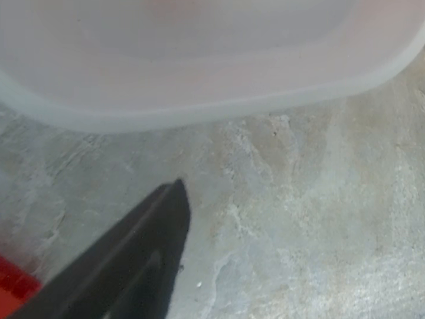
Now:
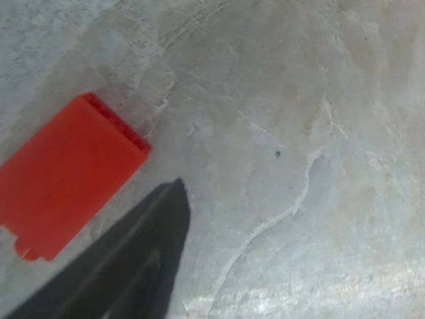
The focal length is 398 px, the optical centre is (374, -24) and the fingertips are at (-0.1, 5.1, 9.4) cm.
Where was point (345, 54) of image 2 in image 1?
[252, 153]
